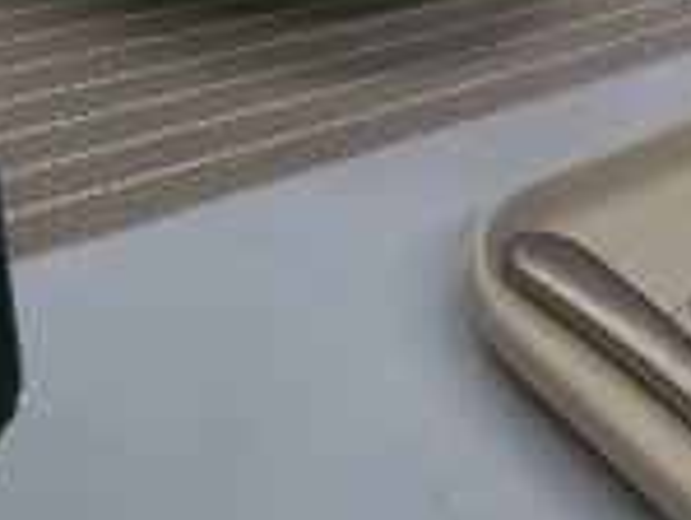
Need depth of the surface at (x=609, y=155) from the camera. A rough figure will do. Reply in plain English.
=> The surface at (x=609, y=155) lies at roughly 223 mm from the camera.
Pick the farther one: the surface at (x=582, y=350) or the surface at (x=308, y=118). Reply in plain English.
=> Between the surface at (x=582, y=350) and the surface at (x=308, y=118), the greater distance from the camera belongs to the surface at (x=308, y=118).
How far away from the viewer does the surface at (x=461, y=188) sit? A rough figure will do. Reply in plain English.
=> Measured from the camera, the surface at (x=461, y=188) is 230 mm away.
